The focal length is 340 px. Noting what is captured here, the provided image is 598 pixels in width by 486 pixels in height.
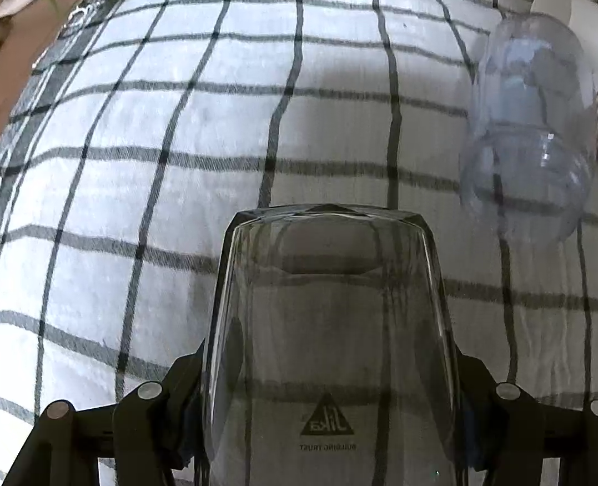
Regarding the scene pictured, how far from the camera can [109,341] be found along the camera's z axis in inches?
5.63

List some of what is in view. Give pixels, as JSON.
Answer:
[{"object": "clear glass cup", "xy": [332, 382]}]

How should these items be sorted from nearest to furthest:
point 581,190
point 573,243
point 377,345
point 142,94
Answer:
1. point 377,345
2. point 581,190
3. point 573,243
4. point 142,94

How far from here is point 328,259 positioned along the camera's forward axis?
8.5 centimetres

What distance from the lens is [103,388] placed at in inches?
5.34

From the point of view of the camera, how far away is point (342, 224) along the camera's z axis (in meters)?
0.089

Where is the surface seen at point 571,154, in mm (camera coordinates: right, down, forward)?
(102, -33, 95)

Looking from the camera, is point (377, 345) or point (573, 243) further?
point (573, 243)

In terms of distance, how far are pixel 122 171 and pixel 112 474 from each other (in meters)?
0.161

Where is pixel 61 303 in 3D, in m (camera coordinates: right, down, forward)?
(-0.128, 0.033, 0.150)

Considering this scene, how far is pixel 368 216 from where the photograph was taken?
0.090 meters

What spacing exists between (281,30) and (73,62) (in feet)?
0.599

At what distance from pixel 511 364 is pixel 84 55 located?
364 millimetres

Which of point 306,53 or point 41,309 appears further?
point 306,53

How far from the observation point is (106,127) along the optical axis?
183 millimetres

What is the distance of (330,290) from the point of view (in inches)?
3.22

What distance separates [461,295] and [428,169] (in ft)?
0.217

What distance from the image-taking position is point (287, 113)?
17.8 cm
